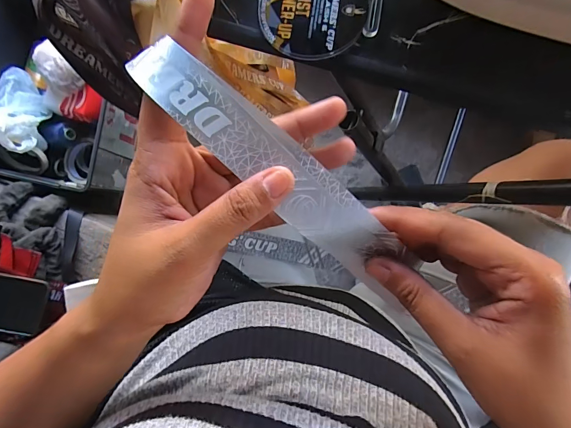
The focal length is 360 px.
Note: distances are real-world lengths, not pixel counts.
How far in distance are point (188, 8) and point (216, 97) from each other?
3.9cm

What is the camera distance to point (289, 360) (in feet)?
0.86

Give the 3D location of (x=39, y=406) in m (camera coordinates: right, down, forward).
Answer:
(-0.155, 0.121, 0.223)

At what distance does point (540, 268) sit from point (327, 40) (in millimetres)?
183

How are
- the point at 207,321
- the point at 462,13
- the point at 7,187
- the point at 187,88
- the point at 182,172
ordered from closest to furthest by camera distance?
the point at 187,88 < the point at 182,172 < the point at 462,13 < the point at 207,321 < the point at 7,187

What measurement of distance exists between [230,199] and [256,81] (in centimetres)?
27.1

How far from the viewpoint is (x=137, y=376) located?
0.30 metres

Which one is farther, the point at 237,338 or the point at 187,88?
the point at 237,338

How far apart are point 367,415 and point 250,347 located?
0.09 meters

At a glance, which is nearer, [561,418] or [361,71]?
[561,418]

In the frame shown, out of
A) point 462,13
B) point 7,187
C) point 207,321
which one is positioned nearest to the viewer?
point 462,13

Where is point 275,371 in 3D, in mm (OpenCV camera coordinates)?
(-7, 110, 253)

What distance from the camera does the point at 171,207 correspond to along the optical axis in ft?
0.56

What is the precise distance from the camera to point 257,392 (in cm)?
24.5

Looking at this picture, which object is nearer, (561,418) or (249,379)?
(561,418)

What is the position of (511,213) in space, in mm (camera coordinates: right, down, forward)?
(260, -2, 426)

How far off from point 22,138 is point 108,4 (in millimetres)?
502

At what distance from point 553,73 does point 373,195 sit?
31.8 cm

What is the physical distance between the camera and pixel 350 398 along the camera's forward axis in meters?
0.25

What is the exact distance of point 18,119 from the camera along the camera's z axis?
616mm

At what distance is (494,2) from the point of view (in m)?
0.23

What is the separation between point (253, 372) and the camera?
0.830 feet

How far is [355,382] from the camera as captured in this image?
0.26 metres
